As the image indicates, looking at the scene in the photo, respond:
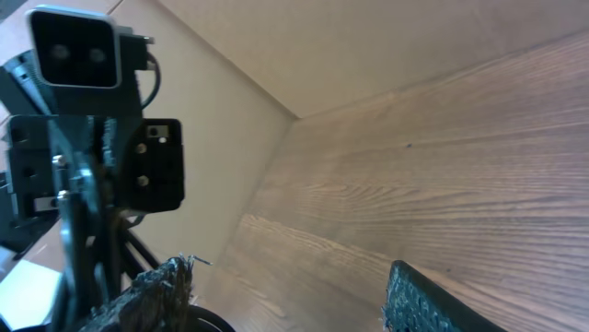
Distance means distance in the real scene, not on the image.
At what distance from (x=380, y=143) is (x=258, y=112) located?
1.845ft

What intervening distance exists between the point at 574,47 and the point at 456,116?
167 millimetres

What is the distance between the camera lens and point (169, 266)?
0.08 meters

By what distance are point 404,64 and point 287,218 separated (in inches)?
17.84

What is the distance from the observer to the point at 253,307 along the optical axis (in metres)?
0.68

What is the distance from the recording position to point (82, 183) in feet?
0.42

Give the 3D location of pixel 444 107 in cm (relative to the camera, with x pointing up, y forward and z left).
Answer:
(10.3, 54.2, -27.7)

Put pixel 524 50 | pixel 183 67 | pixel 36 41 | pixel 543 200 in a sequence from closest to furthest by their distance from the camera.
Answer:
pixel 36 41
pixel 543 200
pixel 524 50
pixel 183 67

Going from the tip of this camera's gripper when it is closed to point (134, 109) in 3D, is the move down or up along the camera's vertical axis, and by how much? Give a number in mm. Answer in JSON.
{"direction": "up", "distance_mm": 73}

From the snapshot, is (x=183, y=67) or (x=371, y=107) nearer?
(x=371, y=107)

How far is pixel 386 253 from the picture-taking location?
470 millimetres

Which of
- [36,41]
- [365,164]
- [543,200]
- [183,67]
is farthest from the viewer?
[183,67]

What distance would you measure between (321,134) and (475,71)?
435 mm

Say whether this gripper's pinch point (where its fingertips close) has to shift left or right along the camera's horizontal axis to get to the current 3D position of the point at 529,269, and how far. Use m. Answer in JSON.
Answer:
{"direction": "right", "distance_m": 0.252}

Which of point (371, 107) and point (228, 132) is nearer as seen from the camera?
point (371, 107)

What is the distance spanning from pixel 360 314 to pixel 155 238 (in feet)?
2.24

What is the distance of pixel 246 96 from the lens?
3.498 ft

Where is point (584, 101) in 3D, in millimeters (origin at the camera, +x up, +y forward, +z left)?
(76, 359, -355)

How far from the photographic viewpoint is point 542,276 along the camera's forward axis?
302 mm

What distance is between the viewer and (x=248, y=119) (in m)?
1.06

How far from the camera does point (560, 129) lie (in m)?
0.36

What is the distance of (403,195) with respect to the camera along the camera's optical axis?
1.665 feet

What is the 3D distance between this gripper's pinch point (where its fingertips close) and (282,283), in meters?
0.59

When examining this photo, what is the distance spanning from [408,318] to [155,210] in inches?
6.85

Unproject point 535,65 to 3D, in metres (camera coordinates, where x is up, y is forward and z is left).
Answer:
(0.147, 0.439, -0.362)

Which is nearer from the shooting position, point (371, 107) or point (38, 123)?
point (38, 123)

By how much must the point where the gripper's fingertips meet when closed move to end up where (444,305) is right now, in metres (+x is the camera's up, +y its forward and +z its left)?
(0.004, -0.031, -0.033)
